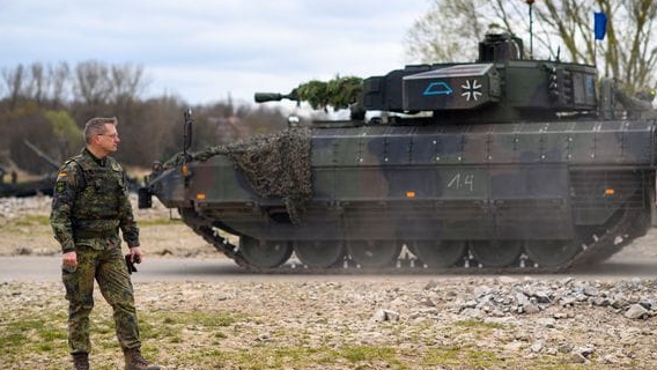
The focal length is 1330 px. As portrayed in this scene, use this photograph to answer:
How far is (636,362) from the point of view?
11071 mm

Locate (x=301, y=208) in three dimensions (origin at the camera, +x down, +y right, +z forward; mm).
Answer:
(373, -428, 20960)

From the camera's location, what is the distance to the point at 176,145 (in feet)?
229

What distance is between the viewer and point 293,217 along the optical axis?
68.5 ft

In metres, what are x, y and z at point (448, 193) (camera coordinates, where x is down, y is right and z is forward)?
(0.13, 1.83, 20.34)

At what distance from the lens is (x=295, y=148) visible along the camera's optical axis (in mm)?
21008

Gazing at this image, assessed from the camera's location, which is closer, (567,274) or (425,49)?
(567,274)

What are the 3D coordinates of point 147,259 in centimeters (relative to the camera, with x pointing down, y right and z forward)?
(134, -326, 2399)

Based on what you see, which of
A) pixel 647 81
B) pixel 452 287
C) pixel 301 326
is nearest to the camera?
pixel 301 326

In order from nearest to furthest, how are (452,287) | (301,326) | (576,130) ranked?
1. (301,326)
2. (452,287)
3. (576,130)

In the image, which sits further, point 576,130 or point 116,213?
point 576,130

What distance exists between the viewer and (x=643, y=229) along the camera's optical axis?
65.7ft

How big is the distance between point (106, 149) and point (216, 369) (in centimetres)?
207

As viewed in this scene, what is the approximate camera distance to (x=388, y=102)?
853 inches

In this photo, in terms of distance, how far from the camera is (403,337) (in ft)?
40.9

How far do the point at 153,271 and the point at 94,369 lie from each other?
33.1 feet

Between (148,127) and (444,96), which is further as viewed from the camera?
(148,127)

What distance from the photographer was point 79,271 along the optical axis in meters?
10.4

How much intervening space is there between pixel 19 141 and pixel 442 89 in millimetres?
57552

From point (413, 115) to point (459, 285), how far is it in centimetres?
646

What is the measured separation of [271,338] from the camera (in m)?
12.6

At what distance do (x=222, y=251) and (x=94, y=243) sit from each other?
11424 millimetres

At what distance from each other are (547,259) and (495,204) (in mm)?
1215
